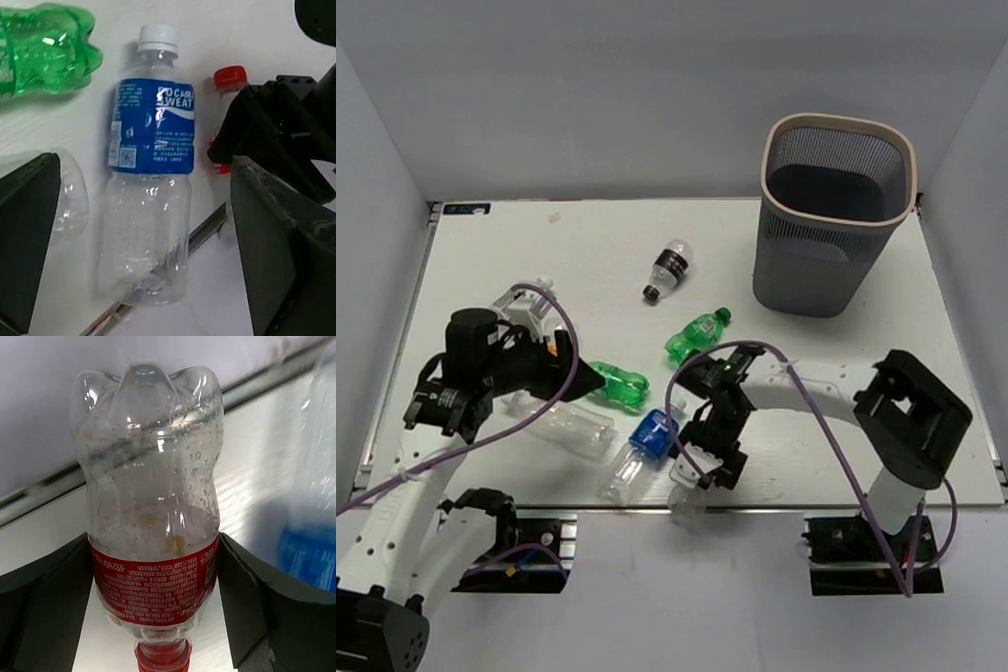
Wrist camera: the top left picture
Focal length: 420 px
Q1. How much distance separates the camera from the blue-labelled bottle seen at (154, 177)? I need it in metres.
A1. 0.315 metres

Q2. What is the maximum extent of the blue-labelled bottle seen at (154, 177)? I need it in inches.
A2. 8.8 inches

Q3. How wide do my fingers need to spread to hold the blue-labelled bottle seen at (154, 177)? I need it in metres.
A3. 0.065 metres

